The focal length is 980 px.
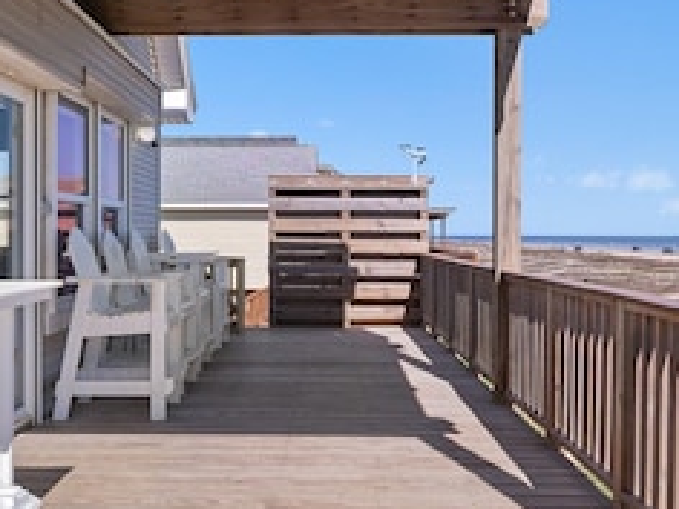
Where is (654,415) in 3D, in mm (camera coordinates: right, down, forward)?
(1065, 547, 3411)

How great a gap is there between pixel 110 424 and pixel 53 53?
200 centimetres

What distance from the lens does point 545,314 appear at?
5.00m

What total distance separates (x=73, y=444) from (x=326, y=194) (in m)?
6.61

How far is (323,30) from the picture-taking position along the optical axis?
22.0 ft

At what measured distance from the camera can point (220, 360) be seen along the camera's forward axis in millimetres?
7742

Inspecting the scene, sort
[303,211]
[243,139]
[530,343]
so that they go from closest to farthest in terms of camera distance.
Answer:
[530,343] → [303,211] → [243,139]

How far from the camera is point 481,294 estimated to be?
23.2 ft

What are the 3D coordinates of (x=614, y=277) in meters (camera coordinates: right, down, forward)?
(8.23, 0.69, 30.16)

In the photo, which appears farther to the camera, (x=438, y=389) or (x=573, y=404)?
(x=438, y=389)

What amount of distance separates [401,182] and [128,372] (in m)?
5.68

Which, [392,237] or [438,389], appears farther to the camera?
[392,237]

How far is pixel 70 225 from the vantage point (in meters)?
6.37

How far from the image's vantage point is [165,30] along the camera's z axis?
676cm

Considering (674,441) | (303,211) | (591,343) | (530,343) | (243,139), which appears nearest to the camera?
(674,441)

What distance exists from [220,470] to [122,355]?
2.96 meters

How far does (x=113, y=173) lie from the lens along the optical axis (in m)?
7.66

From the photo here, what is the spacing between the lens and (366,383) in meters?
6.68

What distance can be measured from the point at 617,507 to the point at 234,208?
1295cm

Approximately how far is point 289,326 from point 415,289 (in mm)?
1478

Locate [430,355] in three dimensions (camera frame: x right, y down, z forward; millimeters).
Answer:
(752, 848, 8355)

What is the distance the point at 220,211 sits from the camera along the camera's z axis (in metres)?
16.3

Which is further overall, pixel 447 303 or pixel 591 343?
pixel 447 303
